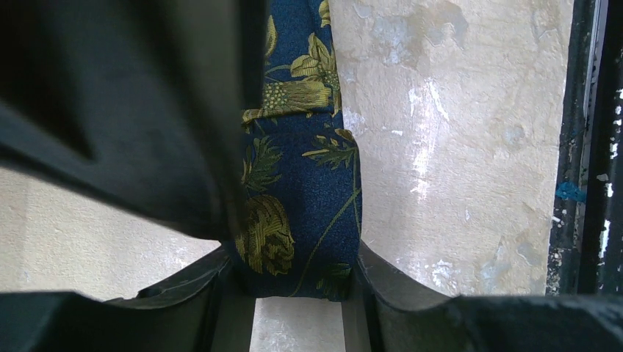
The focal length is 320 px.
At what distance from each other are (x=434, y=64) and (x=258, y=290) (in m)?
0.131

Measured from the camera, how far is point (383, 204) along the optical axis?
156 millimetres

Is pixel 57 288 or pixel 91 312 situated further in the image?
pixel 57 288

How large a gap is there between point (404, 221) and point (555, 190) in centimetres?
8.1

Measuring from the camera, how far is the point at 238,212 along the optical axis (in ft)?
0.261

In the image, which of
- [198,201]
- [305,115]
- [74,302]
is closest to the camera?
[74,302]

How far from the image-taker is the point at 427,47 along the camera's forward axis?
155 millimetres

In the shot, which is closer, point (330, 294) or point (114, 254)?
point (330, 294)

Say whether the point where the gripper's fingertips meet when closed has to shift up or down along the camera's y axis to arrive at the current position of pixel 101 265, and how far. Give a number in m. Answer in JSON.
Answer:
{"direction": "down", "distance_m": 0.019}

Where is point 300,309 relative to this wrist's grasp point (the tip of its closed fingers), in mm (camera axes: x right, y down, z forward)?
(0, 41, 7)

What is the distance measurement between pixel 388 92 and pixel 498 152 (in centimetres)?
6.2

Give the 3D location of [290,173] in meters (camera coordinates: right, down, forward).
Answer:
(-0.007, -0.001, 0.091)

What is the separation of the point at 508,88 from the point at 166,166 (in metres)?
0.163

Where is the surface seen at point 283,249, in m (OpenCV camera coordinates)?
(-0.009, 0.021, 0.091)

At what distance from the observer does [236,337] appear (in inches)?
3.62

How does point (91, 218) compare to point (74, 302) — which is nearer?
point (74, 302)

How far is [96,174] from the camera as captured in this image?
0.055 m

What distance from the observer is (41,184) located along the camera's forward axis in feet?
0.507

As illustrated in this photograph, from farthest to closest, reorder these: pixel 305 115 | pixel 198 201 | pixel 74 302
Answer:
pixel 305 115
pixel 198 201
pixel 74 302

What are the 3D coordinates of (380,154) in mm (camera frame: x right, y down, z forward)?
(32, -11, 155)

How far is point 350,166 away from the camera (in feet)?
0.305

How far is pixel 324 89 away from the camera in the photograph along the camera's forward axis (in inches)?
5.57

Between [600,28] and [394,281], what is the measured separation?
17.4cm

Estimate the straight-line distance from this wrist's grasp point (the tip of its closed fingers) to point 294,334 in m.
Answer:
0.054

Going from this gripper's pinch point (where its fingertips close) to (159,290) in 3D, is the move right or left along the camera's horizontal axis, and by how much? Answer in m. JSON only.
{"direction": "left", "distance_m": 0.029}

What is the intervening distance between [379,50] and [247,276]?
12.1cm

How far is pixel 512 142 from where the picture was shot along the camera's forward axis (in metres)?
0.156
